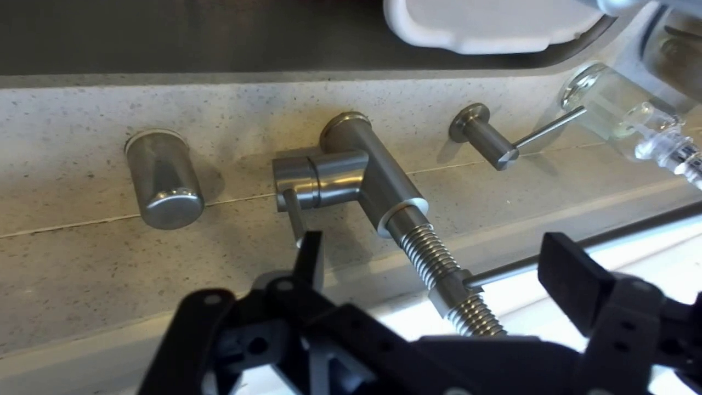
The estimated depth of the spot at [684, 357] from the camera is 11.2 cm.
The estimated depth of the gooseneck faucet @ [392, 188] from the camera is 32.3 cm.
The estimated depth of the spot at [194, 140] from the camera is 32.3 cm.
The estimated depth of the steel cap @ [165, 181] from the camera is 27.7 cm.
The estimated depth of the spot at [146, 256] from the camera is 32.4 cm.
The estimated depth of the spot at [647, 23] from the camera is 47.9 cm.
